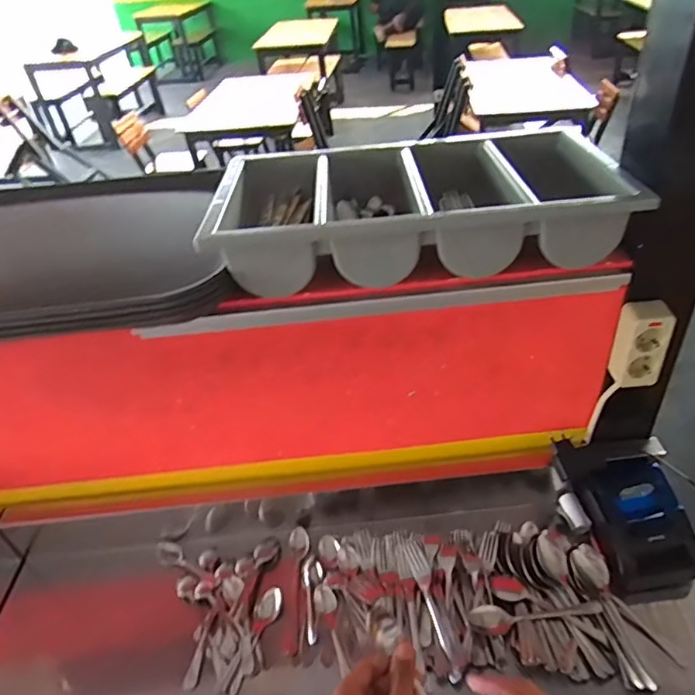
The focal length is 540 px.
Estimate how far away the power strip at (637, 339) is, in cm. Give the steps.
Opposite edges: (652, 300), (628, 388)
True size ≈ 12.0 cm
Size in the image = √((652 − 628)² + (388 − 300)²) = 91 px
Distance = focal length × true size ÷ size in the image = 540 × 12.0 ÷ 91 = 71.2 cm
